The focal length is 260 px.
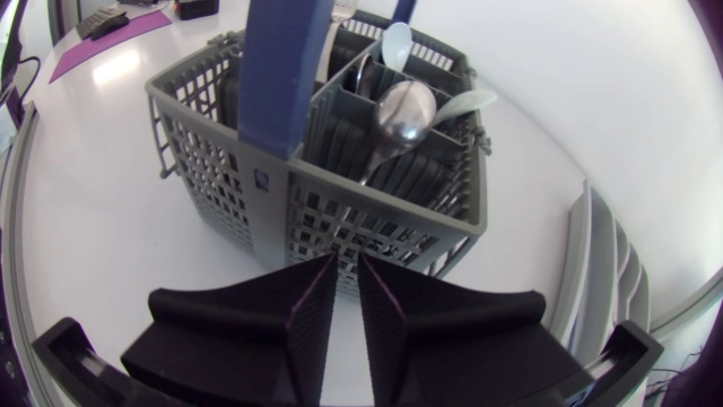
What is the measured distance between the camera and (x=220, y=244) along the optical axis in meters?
0.166

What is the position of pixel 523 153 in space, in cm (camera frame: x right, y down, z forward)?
(30.1, -6.5, 37.2)

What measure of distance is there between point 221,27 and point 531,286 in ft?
2.163

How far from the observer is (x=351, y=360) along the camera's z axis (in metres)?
0.141

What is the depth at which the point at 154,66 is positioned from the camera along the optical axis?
0.914 feet

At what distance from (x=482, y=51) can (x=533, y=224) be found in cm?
47.5

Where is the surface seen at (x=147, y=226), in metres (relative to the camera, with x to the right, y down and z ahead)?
(-0.159, 0.028, 0.153)

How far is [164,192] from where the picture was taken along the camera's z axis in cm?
17.5

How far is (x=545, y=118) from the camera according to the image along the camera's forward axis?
1.574 ft

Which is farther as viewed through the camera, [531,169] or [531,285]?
[531,169]

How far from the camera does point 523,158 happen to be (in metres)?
0.359

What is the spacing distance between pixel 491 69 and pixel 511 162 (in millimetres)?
337

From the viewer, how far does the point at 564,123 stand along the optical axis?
0.447 meters

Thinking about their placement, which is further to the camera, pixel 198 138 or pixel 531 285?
pixel 531 285

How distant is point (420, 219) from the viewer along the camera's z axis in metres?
0.086

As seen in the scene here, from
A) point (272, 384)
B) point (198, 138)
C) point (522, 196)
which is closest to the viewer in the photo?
point (272, 384)

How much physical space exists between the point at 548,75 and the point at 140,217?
74.6 cm

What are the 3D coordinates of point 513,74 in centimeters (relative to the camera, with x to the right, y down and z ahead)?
(39.6, -28.5, 48.9)

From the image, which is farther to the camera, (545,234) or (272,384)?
(545,234)

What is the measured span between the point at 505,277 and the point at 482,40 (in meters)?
0.572

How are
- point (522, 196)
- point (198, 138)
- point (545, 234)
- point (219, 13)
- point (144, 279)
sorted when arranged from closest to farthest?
point (198, 138), point (144, 279), point (545, 234), point (522, 196), point (219, 13)

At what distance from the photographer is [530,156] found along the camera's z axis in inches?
14.78

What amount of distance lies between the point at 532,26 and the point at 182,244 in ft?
2.378
